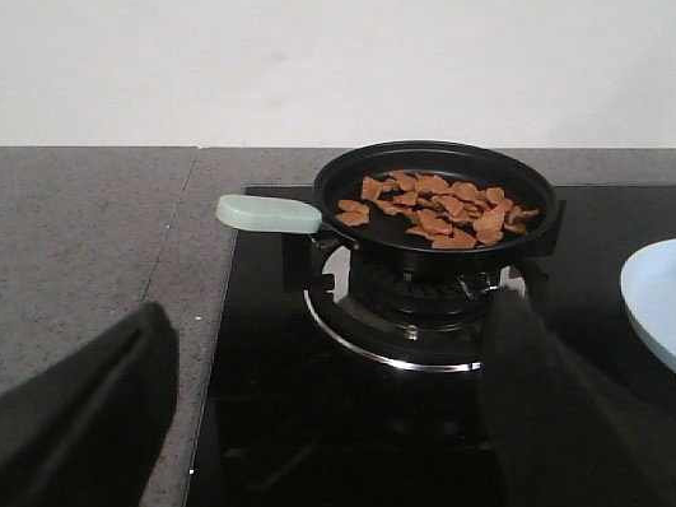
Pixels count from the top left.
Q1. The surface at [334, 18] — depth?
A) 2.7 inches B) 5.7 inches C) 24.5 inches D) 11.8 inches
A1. C)

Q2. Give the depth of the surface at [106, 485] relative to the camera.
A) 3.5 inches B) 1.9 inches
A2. A)

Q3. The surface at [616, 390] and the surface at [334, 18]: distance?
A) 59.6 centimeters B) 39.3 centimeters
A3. A)

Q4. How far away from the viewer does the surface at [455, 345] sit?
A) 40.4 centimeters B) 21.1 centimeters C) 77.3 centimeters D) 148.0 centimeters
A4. A)

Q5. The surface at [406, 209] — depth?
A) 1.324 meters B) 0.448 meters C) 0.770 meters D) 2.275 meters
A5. B)

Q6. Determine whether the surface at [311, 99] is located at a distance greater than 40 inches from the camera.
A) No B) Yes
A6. A)

